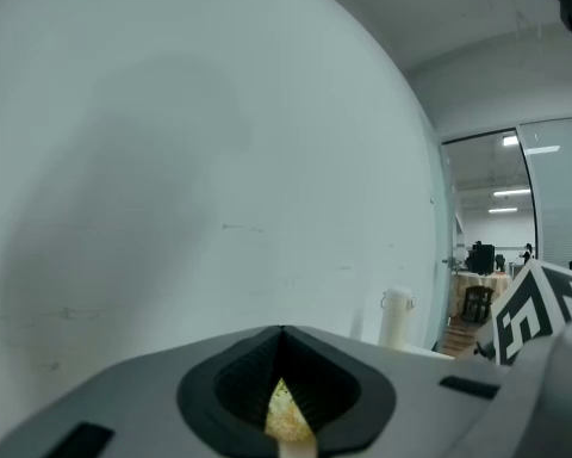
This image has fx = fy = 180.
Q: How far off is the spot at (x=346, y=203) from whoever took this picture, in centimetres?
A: 41.6
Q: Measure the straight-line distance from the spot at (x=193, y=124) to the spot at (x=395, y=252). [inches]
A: 26.0
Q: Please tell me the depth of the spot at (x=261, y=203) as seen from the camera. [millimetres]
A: 287
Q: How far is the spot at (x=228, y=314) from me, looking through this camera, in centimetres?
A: 24.0
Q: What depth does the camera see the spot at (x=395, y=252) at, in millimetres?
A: 570
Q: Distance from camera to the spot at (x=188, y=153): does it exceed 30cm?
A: nope
